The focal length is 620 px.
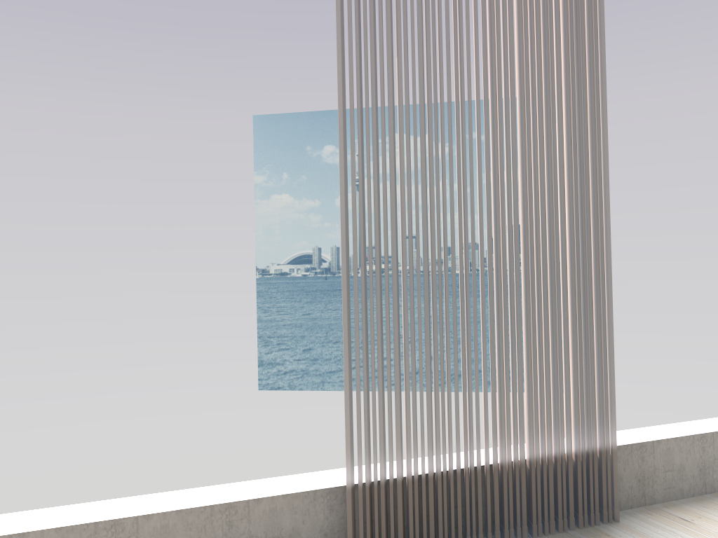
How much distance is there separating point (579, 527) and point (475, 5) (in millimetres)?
1953

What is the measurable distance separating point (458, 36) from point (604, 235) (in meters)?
0.95

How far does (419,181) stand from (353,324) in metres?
8.10

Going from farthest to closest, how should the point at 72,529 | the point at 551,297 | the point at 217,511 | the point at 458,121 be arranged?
the point at 551,297
the point at 458,121
the point at 217,511
the point at 72,529

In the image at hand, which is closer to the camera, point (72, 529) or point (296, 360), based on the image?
point (72, 529)

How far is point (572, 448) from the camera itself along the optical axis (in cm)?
238

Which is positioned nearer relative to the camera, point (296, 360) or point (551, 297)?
point (551, 297)

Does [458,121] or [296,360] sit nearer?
[458,121]

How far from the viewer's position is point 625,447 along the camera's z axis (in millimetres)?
2507

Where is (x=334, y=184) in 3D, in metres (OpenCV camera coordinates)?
(-1.26, -4.41, 32.49)

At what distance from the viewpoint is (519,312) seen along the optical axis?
2251mm

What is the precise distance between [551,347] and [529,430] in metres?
0.32

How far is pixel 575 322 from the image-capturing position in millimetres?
2336

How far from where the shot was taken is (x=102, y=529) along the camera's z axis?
1826 mm

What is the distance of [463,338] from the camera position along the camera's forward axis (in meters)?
2.17

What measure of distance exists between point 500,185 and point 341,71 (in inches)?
27.4

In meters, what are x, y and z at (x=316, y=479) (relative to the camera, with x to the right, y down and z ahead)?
(-0.15, 0.73, 2.16)

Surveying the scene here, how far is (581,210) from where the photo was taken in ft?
7.78

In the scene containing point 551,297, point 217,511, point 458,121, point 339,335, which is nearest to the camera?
point 217,511

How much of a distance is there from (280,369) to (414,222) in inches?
413

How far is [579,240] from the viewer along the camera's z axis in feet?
7.71

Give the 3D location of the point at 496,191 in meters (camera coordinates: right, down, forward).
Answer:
(0.49, -0.28, 2.23)

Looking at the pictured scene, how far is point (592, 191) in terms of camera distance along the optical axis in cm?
241
